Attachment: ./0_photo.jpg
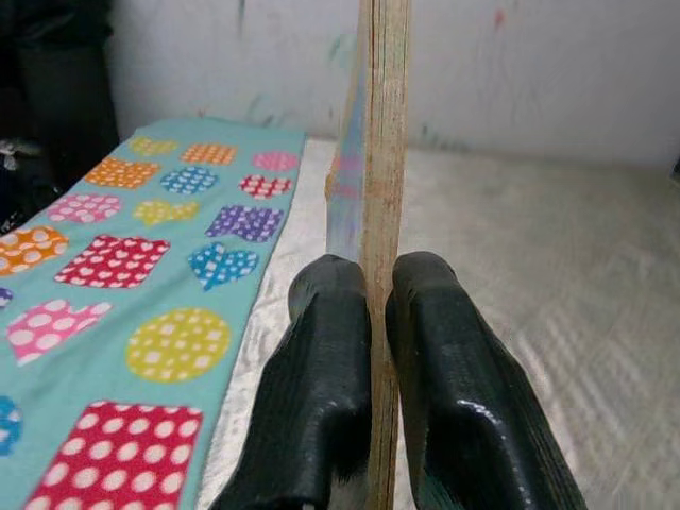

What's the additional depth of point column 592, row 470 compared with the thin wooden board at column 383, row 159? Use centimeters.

38.6

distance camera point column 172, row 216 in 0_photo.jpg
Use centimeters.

84.5

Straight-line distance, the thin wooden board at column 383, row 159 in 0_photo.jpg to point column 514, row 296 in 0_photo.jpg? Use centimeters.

71.8

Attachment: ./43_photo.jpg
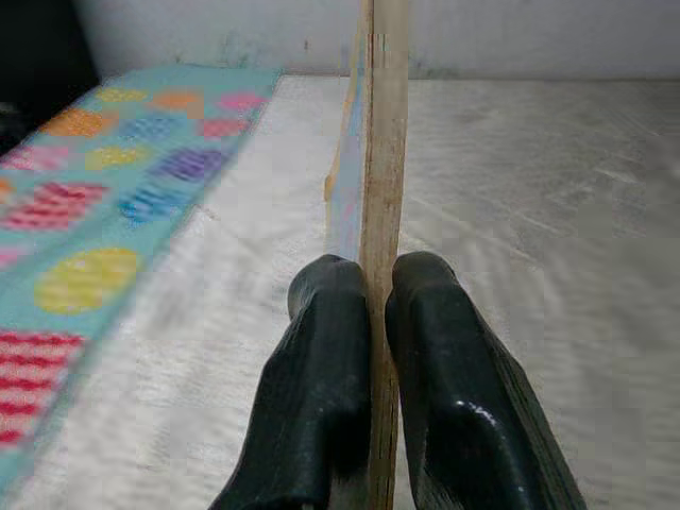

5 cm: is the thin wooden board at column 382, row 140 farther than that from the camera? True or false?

true

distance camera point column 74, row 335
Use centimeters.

51.8

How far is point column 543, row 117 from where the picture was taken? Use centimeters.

103.1

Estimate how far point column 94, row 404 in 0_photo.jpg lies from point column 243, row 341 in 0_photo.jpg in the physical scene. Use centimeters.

18.6

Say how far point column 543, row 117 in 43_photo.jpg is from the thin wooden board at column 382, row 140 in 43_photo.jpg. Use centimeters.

109.6

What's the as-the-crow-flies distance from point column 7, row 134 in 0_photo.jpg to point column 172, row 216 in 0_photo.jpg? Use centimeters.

52.7

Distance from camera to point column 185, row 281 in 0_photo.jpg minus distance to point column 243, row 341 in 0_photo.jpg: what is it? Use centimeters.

9.0

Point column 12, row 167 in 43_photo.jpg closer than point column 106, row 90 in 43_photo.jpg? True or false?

true

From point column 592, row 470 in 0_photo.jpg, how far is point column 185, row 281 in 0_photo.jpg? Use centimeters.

59.5

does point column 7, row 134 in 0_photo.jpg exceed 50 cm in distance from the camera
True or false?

true

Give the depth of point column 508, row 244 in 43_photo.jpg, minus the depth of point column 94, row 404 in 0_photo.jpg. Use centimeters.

17.2

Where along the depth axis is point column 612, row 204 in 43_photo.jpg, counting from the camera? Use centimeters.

74.0

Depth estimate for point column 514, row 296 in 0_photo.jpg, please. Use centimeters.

74.2

